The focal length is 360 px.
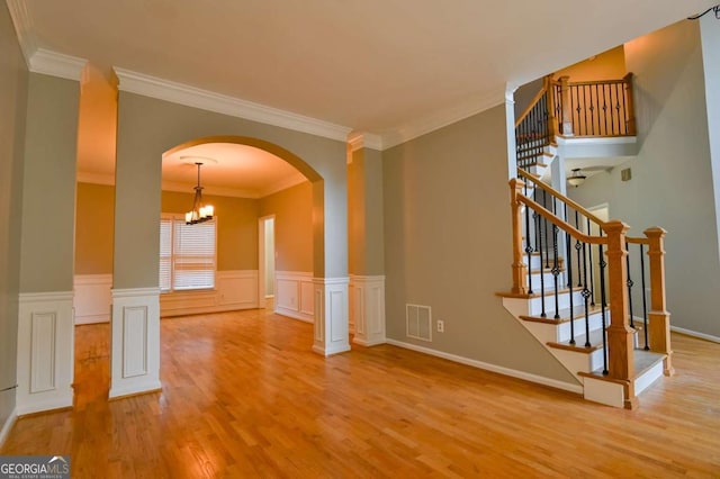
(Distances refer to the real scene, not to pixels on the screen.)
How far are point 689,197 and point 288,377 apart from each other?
18.6 feet

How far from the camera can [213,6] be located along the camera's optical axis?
2.36 metres

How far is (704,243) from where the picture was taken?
4.73 metres

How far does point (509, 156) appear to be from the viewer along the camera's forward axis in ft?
11.8

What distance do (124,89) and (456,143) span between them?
10.7 ft

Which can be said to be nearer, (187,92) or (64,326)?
(64,326)

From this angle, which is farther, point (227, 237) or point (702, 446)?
point (227, 237)

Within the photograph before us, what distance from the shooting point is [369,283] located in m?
4.81

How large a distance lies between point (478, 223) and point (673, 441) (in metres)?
2.24

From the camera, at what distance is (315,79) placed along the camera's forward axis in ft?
11.0

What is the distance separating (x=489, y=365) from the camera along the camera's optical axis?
364 centimetres

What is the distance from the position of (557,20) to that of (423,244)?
2.53 meters

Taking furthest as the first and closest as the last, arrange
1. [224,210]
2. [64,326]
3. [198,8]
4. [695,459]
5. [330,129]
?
[224,210]
[330,129]
[64,326]
[198,8]
[695,459]

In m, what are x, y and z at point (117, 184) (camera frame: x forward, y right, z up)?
(3.10, -2.07, 0.47)

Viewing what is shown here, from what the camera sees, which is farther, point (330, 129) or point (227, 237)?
point (227, 237)

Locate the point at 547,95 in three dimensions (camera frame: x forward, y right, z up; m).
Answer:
(5.96, 3.07, 2.37)

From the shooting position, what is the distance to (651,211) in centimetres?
556

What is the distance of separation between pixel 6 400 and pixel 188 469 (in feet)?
4.90

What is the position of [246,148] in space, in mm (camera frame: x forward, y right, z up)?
(5344, -1660, 1330)

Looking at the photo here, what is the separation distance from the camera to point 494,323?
3629 mm

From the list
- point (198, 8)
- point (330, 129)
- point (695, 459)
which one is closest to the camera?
point (695, 459)

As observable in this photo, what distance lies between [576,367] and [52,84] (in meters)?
4.83

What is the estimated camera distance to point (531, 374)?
328 cm
